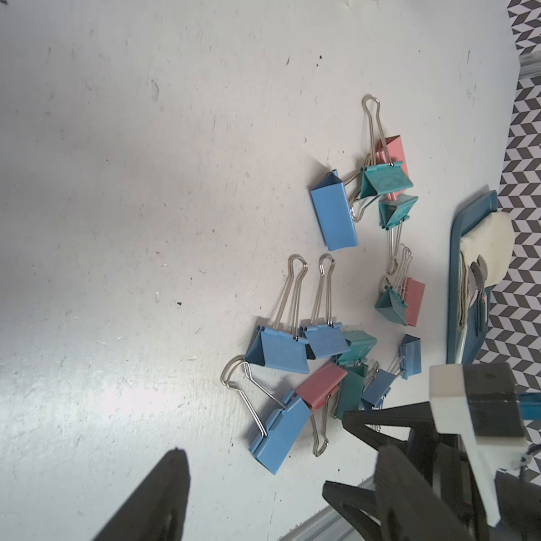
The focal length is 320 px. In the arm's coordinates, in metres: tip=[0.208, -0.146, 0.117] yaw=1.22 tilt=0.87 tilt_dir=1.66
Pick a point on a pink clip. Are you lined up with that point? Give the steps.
Pink clip: pixel (321, 384)
Spot straight below the gripper: (122, 359)
Gap right in the picture ≈ 0.160 m
Gap up in the picture ≈ -0.064 m
Picture right, in the arm's axes = (cos(yaw), sin(yaw)) = (cos(1.22), sin(1.22)) = (0.344, 0.939)
Picture up, in the arm's axes = (-sin(yaw), cos(yaw)) = (-0.939, 0.344)
Move = gap right × picture right + gap up × picture up = 0.160 × (0.344, 0.939) + (-0.064) × (-0.939, 0.344) = (0.115, 0.128) m
New position = tip + move = (0.208, -0.146) + (0.115, 0.128) = (0.323, -0.018) m
Distance to move = √(0.115² + 0.128²) = 0.172 m
Lined up (within 0.02 m)? 0.172 ≥ 0.02, so no
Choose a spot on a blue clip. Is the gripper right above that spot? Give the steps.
Blue clip: pixel (330, 198)
Spot straight below the gripper: (122, 359)
Gap right in the picture ≈ 0.151 m
Gap up in the picture ≈ 0.081 m
Picture right, in the arm's axes = (cos(yaw), sin(yaw)) = (cos(1.22), sin(1.22)) = (0.344, 0.939)
Picture up, in the arm's axes = (-sin(yaw), cos(yaw)) = (-0.939, 0.344)
Move = gap right × picture right + gap up × picture up = 0.151 × (0.344, 0.939) + 0.081 × (-0.939, 0.344) = (-0.024, 0.170) m
New position = tip + move = (0.208, -0.146) + (-0.024, 0.170) = (0.184, 0.024) m
Distance to move = √((-0.024)² + 0.170²) = 0.172 m
Lined up (within 0.02 m)? 0.172 ≥ 0.02, so no
